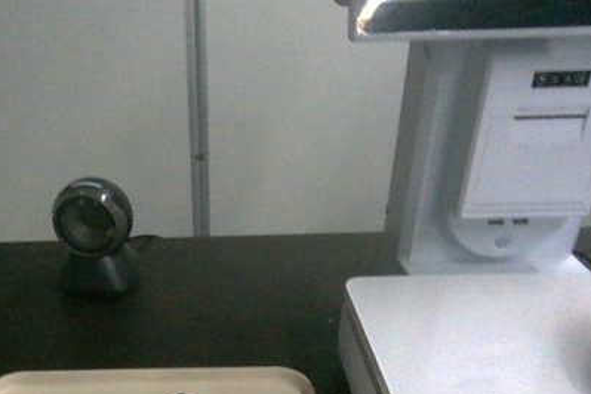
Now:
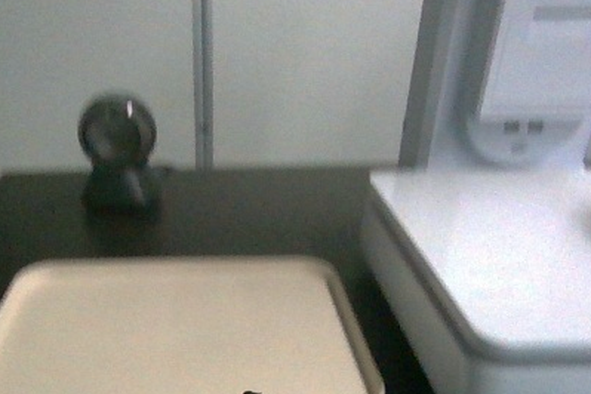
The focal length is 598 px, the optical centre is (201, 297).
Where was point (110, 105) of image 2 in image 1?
[84, 192]
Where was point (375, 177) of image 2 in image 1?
[353, 284]
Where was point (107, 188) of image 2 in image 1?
[83, 274]
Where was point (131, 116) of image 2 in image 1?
[105, 202]
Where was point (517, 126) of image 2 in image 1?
[501, 222]
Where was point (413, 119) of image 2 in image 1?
[396, 205]
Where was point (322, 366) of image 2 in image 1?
out of view
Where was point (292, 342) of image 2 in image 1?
out of view
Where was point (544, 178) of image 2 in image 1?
[528, 284]
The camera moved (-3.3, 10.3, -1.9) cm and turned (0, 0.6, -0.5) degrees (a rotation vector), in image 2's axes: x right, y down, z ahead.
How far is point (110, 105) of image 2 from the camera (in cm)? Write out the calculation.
In image 1: (84, 192)
Lens distortion: small
With the camera's turn undone = (84, 192) rotated by (0, -0.6, 0.5) degrees = (78, 191)
Shift in y = 191 - 105 = 86 px
Pixels from centre = 191 - 297 = -106 px
Depth = (focal length · move down - pixels from centre · move ahead) / shift = (598 · 10.3 - (-106) · (-1.9)) / 86 = (6159.4 - 201.4) / 86 = 5958 / 86 = 69.3 cm
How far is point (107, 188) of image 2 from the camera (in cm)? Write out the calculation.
In image 1: (83, 274)
Lens distortion: small
With the camera's turn undone = (83, 274) rotated by (0, -0.6, 0.5) degrees = (77, 273)
Shift in y = 273 - 188 = 85 px
Pixels from centre = 273 - 297 = -24 px
Depth = (focal length · move down - pixels from centre · move ahead) / shift = (598 · 10.3 - (-24) · (-1.9)) / 85 = (6159.4 - 45.6) / 85 = 6113.8 / 85 = 71.9 cm
